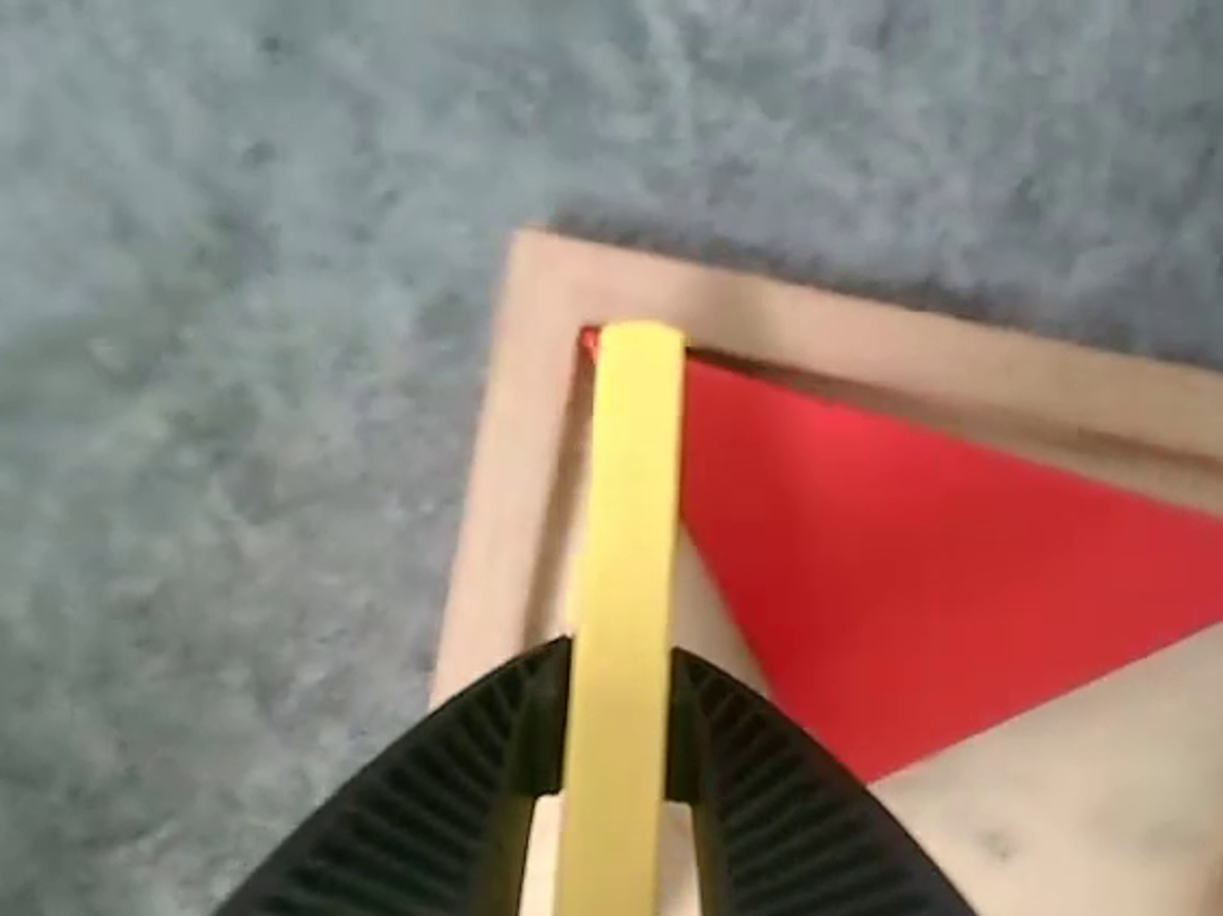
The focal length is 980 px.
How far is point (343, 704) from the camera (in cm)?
14.6
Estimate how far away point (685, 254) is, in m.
0.130
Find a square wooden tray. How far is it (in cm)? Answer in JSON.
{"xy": [516, 479], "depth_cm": 12.7}
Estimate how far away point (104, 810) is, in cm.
15.2
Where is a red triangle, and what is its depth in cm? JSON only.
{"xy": [944, 564], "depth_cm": 12.5}
